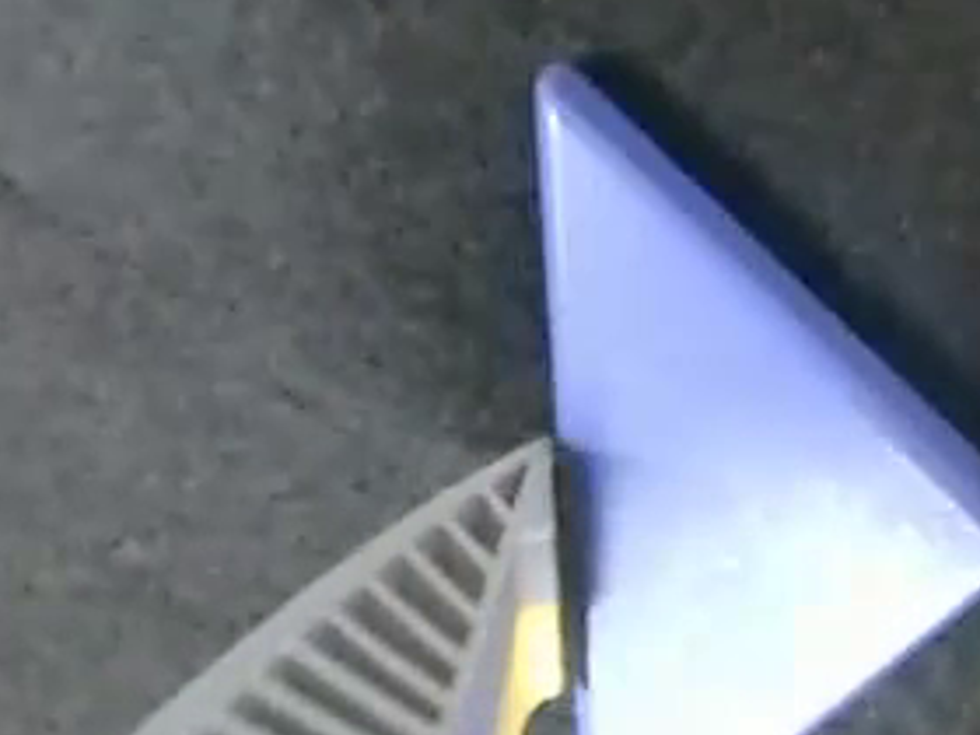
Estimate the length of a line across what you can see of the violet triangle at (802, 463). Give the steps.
Actual size ≈ 2.7 cm
Endpoints: (582, 479), (976, 451)
Size in pixels = sqrt((976 - 582)^2 + (479 - 451)^2) = 395 px
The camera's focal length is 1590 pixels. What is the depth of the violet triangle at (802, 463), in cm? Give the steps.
Distance = focal length * actual size / size in pixels = 1590 * 2.7 / 395 = 10.9 cm
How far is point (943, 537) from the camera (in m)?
0.109
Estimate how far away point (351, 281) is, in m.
0.105
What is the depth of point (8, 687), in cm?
12.0
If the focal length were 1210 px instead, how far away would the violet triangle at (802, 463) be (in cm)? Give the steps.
Distance = focal length * actual size / size in pixels = 1210 * 2.7 / 395 = 8.3 cm
